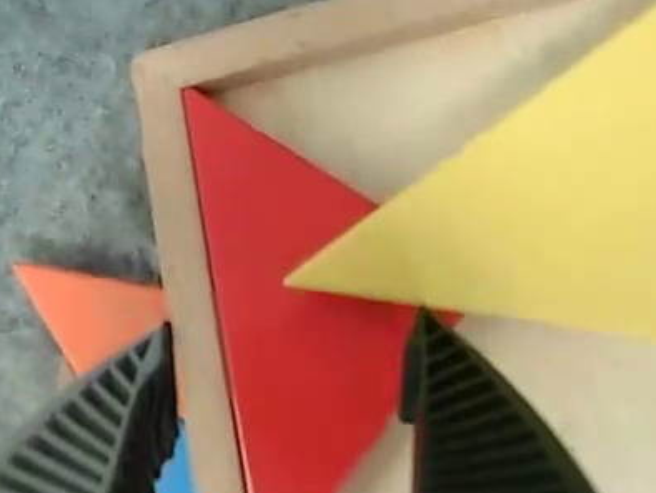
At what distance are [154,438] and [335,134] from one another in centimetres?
7.5

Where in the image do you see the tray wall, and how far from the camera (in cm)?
(170, 222), 15.2 cm

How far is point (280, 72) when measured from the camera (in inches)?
6.15

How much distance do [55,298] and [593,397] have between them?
11.0cm

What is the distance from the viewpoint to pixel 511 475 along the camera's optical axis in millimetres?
91

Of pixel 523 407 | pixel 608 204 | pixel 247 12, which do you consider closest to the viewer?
pixel 523 407

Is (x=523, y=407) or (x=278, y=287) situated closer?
(x=523, y=407)

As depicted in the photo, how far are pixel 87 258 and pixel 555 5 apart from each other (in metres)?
0.11

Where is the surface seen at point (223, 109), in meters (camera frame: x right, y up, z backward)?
(-0.022, 0.029, -0.156)

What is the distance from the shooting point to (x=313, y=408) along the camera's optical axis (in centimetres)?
14.6

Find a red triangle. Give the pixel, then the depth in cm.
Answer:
[285, 372], 14.7 cm

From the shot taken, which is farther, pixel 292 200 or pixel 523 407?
pixel 292 200

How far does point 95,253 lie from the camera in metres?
0.17

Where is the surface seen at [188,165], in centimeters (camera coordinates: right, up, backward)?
(-2.8, 1.7, -15.2)

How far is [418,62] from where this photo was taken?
155 mm

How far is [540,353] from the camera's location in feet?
0.50

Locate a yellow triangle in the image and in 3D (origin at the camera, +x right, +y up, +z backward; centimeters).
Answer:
[585, 207], at (4.6, 0.7, -14.2)

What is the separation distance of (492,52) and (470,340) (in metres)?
0.06

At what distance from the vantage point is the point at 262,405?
14.7 cm

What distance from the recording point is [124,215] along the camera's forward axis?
0.539ft
